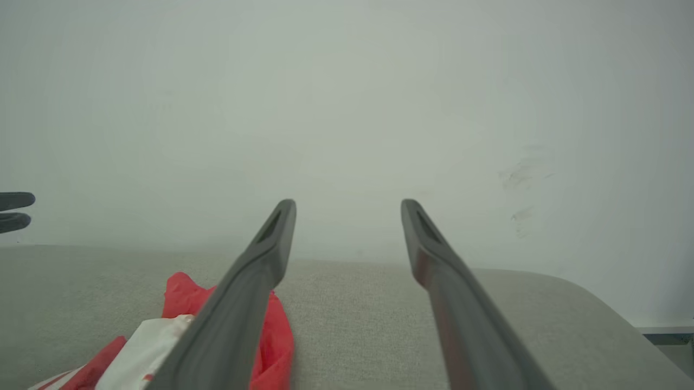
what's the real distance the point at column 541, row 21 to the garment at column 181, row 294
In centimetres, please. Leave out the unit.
71.8

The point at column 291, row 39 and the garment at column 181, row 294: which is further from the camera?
point at column 291, row 39

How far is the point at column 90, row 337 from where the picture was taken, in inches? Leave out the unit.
10.7

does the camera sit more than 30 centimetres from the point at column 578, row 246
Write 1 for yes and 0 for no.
1

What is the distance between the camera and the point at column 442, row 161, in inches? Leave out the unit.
21.8

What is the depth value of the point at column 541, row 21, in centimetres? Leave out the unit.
46.5

